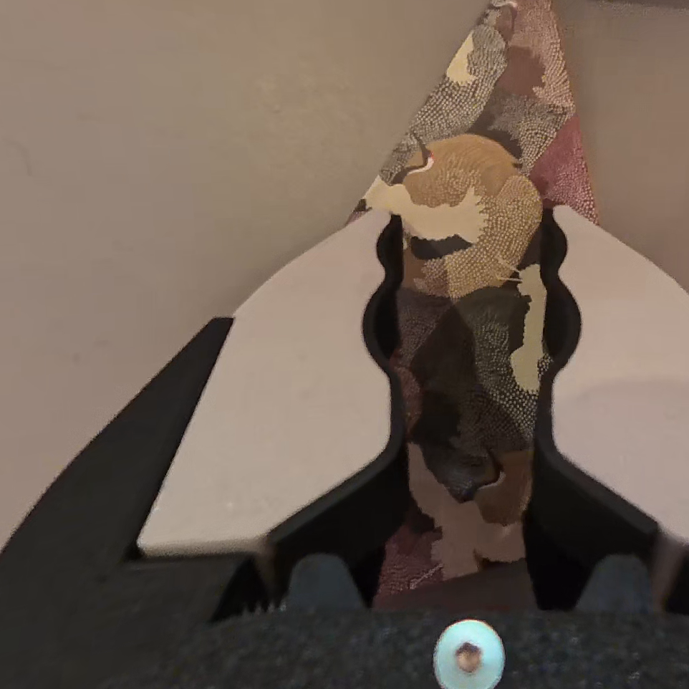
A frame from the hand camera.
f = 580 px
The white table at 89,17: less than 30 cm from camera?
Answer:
Yes
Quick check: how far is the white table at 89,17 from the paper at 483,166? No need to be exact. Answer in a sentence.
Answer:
My estimate is 11 cm.
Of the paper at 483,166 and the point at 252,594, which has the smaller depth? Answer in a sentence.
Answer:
It's the point at 252,594.
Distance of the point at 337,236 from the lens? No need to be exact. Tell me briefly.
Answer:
11 cm, roughly.
